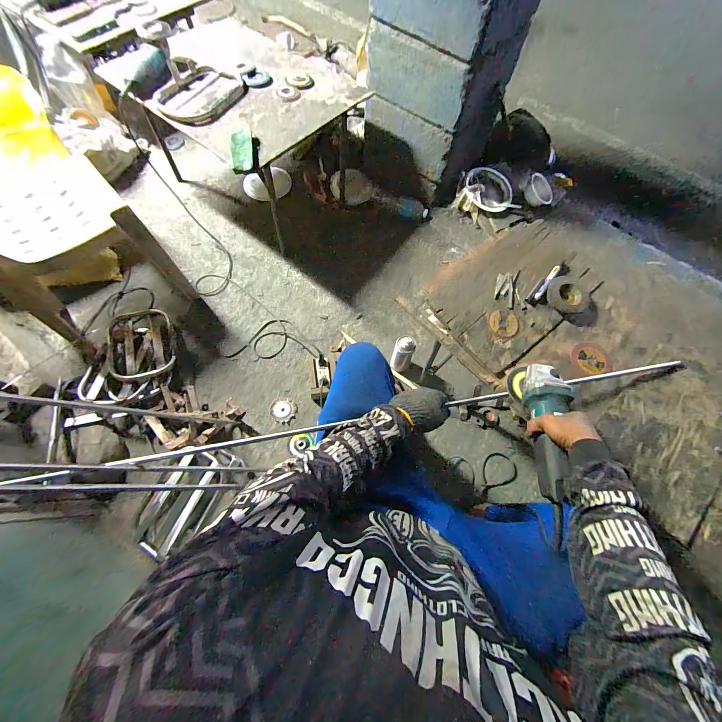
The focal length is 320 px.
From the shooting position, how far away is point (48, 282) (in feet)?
3.338

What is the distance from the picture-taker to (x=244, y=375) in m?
1.119

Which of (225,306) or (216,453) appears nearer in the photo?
(216,453)

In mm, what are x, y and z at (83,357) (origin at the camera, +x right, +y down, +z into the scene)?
(-921, -10, 1074)

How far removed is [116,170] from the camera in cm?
130.1

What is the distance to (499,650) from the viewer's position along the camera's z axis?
0.888 ft

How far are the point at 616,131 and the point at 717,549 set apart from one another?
73.81 inches

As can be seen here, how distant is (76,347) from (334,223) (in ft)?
3.401

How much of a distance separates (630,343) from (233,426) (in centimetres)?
110.2

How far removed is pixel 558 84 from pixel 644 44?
1.143 ft

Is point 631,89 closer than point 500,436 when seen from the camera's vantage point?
No

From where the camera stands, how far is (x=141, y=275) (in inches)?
48.86

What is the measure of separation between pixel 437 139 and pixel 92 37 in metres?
1.240

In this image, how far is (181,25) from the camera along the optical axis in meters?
1.289

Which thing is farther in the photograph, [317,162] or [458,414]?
[317,162]

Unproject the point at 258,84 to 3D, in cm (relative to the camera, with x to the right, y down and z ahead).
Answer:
(-33.3, -90.3, 105.7)

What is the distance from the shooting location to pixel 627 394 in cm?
72.2

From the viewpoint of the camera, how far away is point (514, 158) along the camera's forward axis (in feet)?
4.522

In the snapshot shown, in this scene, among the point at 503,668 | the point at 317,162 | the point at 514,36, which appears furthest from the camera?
the point at 317,162

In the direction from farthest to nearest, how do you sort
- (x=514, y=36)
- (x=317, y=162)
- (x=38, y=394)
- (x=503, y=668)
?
(x=317, y=162) → (x=514, y=36) → (x=38, y=394) → (x=503, y=668)

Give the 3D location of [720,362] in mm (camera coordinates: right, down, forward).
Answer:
(1369, 4, 1233)

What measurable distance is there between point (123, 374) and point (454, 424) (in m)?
1.062

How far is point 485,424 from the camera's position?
1.077 meters
